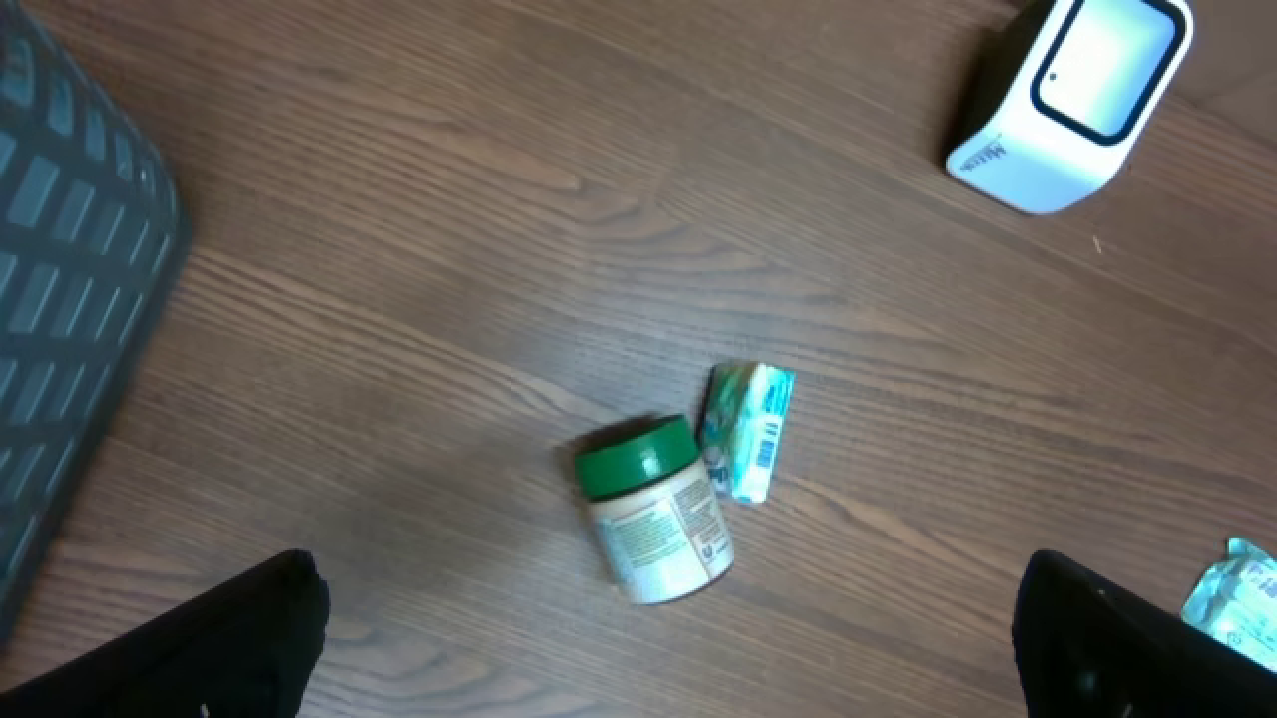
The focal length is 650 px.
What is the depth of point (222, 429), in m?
0.348
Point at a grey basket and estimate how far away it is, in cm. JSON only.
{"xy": [94, 228], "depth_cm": 25.9}
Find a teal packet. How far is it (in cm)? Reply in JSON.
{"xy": [751, 387], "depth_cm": 35.5}
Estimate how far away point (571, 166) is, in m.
0.396
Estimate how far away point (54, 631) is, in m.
0.327
